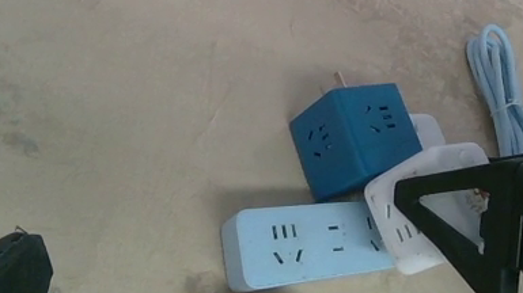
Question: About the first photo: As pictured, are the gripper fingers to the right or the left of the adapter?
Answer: left

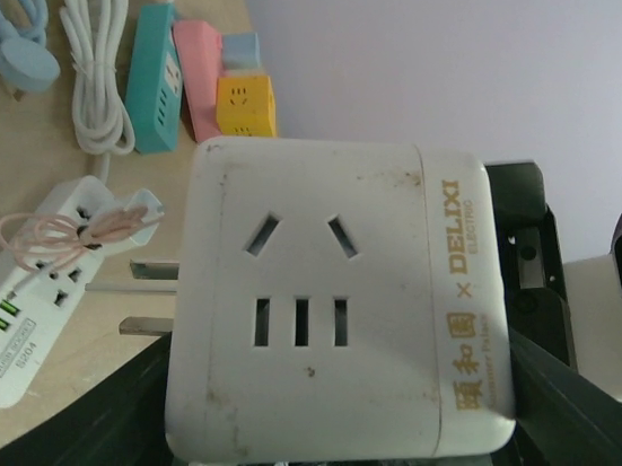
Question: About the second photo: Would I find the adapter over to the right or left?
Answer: left

